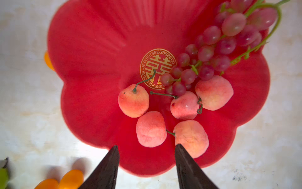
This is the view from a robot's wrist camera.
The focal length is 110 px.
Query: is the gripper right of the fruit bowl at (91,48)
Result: yep
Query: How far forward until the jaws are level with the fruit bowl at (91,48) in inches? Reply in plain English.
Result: 3.3 in forward.
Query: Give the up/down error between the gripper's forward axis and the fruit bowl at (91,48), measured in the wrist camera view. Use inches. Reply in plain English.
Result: 2.8 in up in the wrist view.
